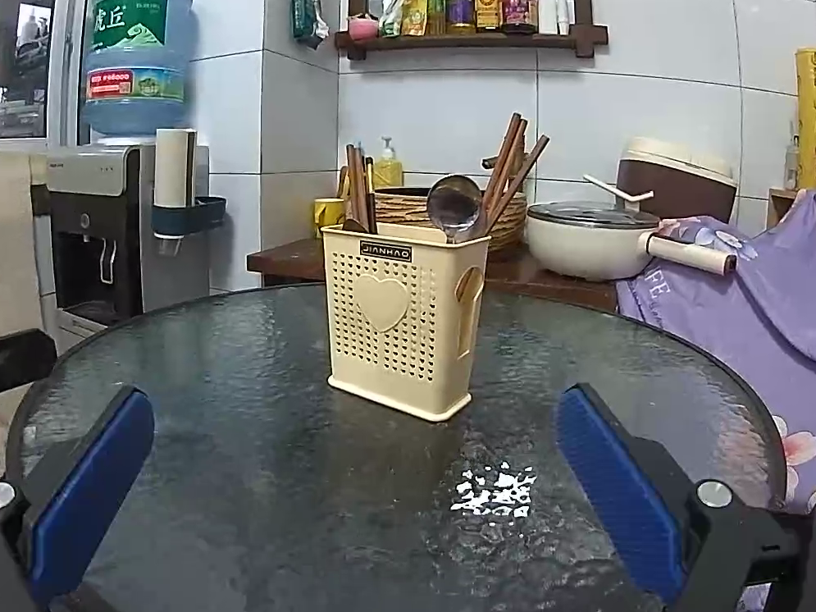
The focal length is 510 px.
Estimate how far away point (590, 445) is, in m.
0.095
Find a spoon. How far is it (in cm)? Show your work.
Pixel: (456, 198)
Edges: (434, 227), (476, 184)
Size in pixels = sqrt((476 - 434)^2 + (227 - 184)^2) = 60 px
True size ≈ 5.1 cm
Depth = focal length * true size / size in pixels = 510 * 5.1 / 60 = 43.4 cm
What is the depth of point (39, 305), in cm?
113.2
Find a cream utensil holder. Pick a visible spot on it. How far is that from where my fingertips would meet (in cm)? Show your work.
Where the fingertips would meet: at (357, 379), depth ≈ 12.9 cm
Cream utensil holder: at (401, 290), depth ≈ 41.8 cm
Forward = object depth - fingertip depth = 41.8 - 12.9 = 28.9 cm
Right of the fingertips ≈ 3.9 cm
Down from the fingertips ≈ 0.5 cm
Distance = sqrt(forward^2 + right^2 + down^2) = sqrt(28.9^2 + 3.9^2 + 0.5^2) = 29.2 cm
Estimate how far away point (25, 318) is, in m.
1.087
